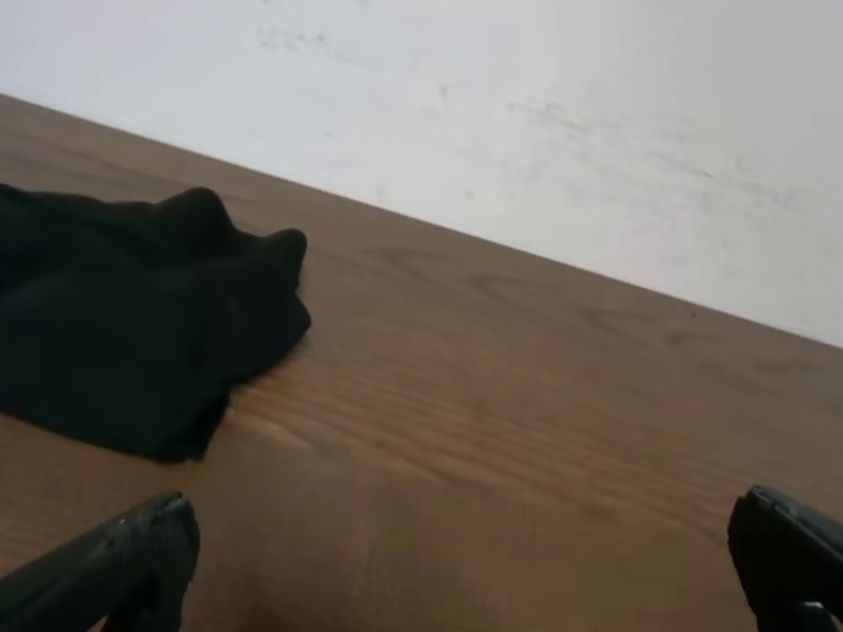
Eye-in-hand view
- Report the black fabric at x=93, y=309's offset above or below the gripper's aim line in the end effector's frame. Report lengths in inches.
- The up/down move of the end effector in its own frame that lines it up with the black fabric at x=93, y=309 is 2.0 inches down.
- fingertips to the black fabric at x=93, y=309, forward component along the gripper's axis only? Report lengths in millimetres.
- The axial distance from the jaws to the black fabric at x=93, y=309 is 186 millimetres.
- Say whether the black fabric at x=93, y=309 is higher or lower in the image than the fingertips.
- In the image, the black fabric at x=93, y=309 appears higher than the fingertips.
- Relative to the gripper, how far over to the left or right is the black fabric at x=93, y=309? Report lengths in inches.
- Relative to the jaws, the side-to-side position of the black fabric at x=93, y=309 is 7.4 inches to the left.
